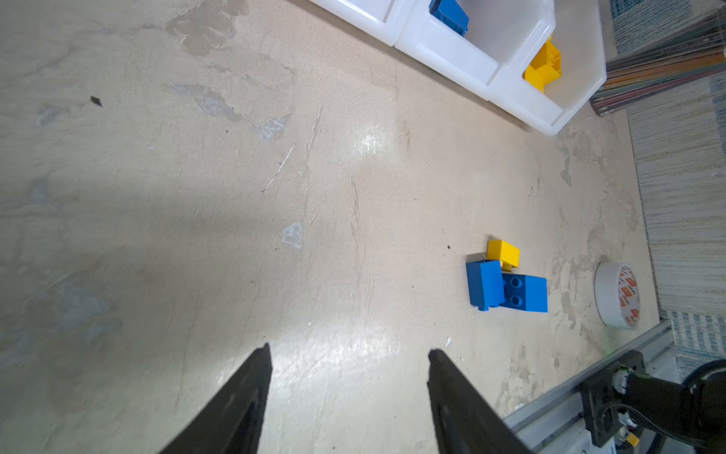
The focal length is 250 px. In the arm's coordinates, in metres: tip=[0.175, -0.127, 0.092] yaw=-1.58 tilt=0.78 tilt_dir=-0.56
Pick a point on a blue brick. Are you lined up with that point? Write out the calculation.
Blue brick: pixel (525, 289)
Spot straight below the gripper: (288, 324)
Error right in the image ≈ 0.217 m
Error up in the image ≈ 0.016 m
Image right, in the arm's axes = (cos(yaw), sin(yaw)) = (cos(-1.58), sin(-1.58)) = (-0.009, -1.000)
Image up, in the arm's axes = (-sin(yaw), cos(yaw)) = (1.000, -0.009)
Move = error right × image right + error up × image up = 0.217 × (-0.009, -1.000) + 0.016 × (1.000, -0.009) = (0.014, -0.217) m
New position = tip + move = (0.175, -0.127) + (0.014, -0.217) = (0.189, -0.344) m
Length of the move = √(0.014² + (-0.217)²) = 0.217 m
Lined up (within 0.02 m)? 0.217 ≥ 0.02, so no
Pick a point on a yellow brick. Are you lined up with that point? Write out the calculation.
Yellow brick: pixel (500, 251)
Spot straight below the gripper: (288, 324)
Error right in the image ≈ 0.211 m
Error up in the image ≈ 0.050 m
Image right, in the arm's axes = (cos(yaw), sin(yaw)) = (cos(-1.58), sin(-1.58)) = (-0.009, -1.000)
Image up, in the arm's axes = (-sin(yaw), cos(yaw)) = (1.000, -0.009)
Move = error right × image right + error up × image up = 0.211 × (-0.009, -1.000) + 0.050 × (1.000, -0.009) = (0.048, -0.211) m
New position = tip + move = (0.175, -0.127) + (0.048, -0.211) = (0.223, -0.338) m
Length of the move = √(0.048² + (-0.211)²) = 0.216 m
Lined up (within 0.02 m)? 0.216 ≥ 0.02, so no
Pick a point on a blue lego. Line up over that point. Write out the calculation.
Blue lego: pixel (482, 271)
Spot straight below the gripper: (288, 324)
Error right in the image ≈ 0.180 m
Error up in the image ≈ 0.031 m
Image right, in the arm's axes = (cos(yaw), sin(yaw)) = (cos(-1.58), sin(-1.58)) = (-0.009, -1.000)
Image up, in the arm's axes = (-sin(yaw), cos(yaw)) = (1.000, -0.009)
Move = error right × image right + error up × image up = 0.180 × (-0.009, -1.000) + 0.031 × (1.000, -0.009) = (0.029, -0.180) m
New position = tip + move = (0.175, -0.127) + (0.029, -0.180) = (0.204, -0.307) m
Length of the move = √(0.029² + (-0.180)²) = 0.182 m
Lined up before the move (within 0.02 m)? 0.182 ≥ 0.02, so no
